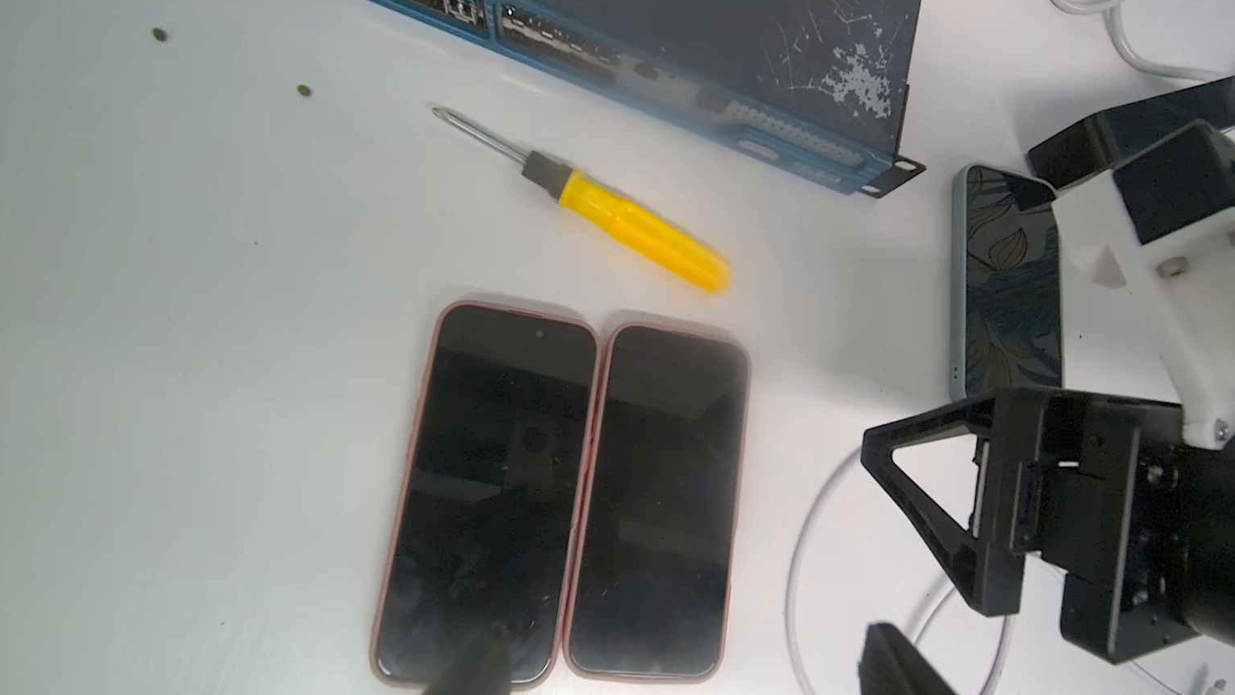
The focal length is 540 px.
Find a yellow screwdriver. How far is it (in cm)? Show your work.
Pixel: (633, 230)
Edges: (437, 107), (729, 283)
Span in the image = √((729 - 437)² + (283 - 107)²) = 341 px
Physical span ≈ 16.5 cm
Depth = focal length · physical span / span in the image = 540 · 16.5 / 341 = 26.1 cm
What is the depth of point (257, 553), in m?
0.218
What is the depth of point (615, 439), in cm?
25.4
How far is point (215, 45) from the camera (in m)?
0.244
